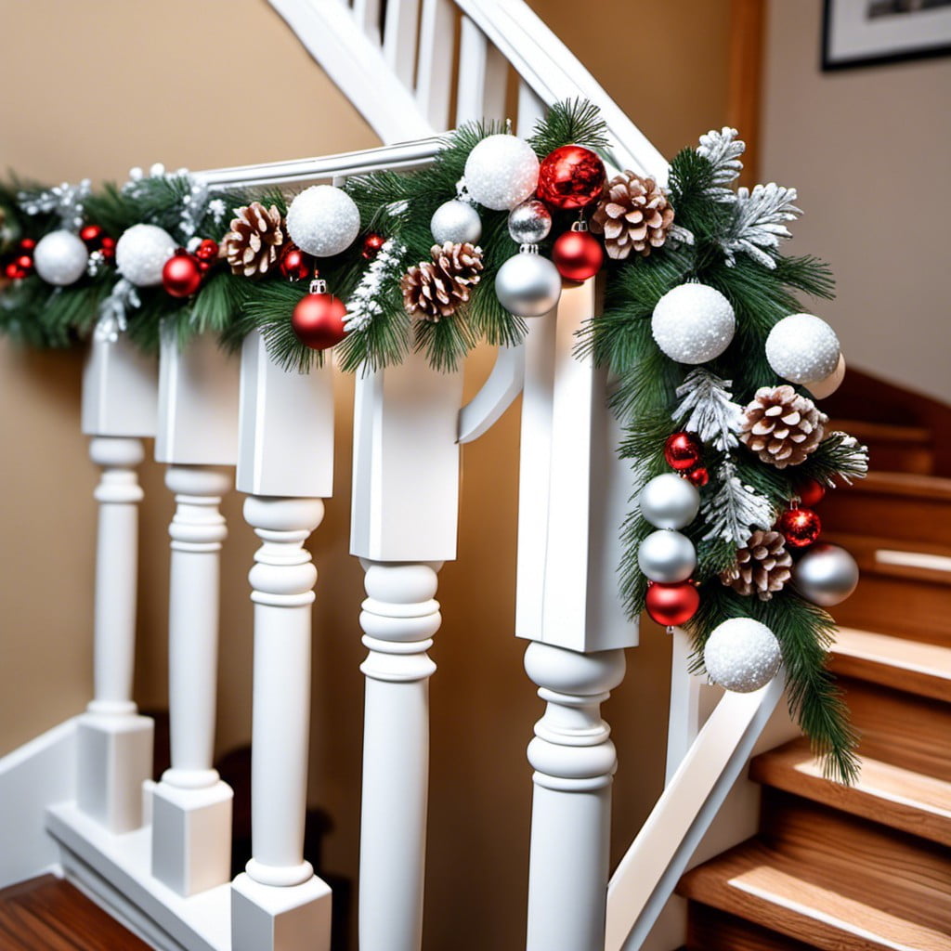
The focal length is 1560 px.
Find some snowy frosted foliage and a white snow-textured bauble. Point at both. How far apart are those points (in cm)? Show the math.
Snowy frosted foliage: at (736, 510), depth ≈ 128.7 cm
White snow-textured bauble: at (694, 323), depth ≈ 126.5 cm
Gap across the image ≈ 15.6 cm
Depth gap = 128.7 - 126.5 = 2.2 cm
Straight-line distance = √(gap across the image² + depth gap²) = √(15.6² + 2.2²) = 15.8 cm
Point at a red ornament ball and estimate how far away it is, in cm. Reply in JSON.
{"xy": [570, 178], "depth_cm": 130.8}
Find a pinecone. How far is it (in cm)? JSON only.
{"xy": [782, 426], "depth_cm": 126.3}
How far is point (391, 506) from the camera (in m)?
1.522
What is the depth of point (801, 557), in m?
1.310
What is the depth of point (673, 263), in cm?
133.5
